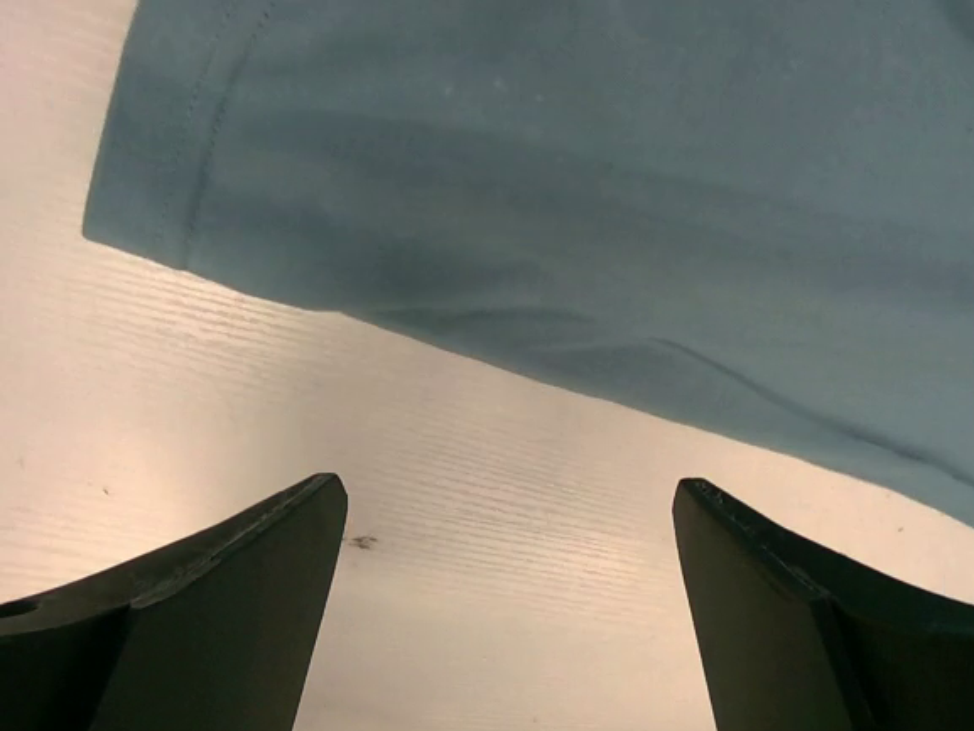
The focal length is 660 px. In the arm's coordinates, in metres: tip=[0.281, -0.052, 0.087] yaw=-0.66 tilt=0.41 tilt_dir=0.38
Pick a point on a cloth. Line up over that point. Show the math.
Cloth: at (779, 223)
Going straight down, the gripper lands at: (468, 357)
Error right in the image ~ 0.099 m
Error up in the image ~ 0.039 m
Image right, in the arm's axes = (cos(yaw), sin(yaw)) = (cos(-0.66), sin(-0.66)) = (0.790, -0.613)
Image up, in the arm's axes = (-sin(yaw), cos(yaw)) = (0.613, 0.790)
Move = error right * image right + error up * image up = 0.099 * (0.790, -0.613) + 0.039 * (0.613, 0.790) = (0.102, -0.030) m
Target = tip + move = (0.281, -0.052) + (0.102, -0.030) = (0.383, -0.082) m
Distance to move = sqrt(0.102**2 + (-0.030)**2) = 0.106 m
Already lined up (within 0.02 m)? 0.106 >= 0.02, so no
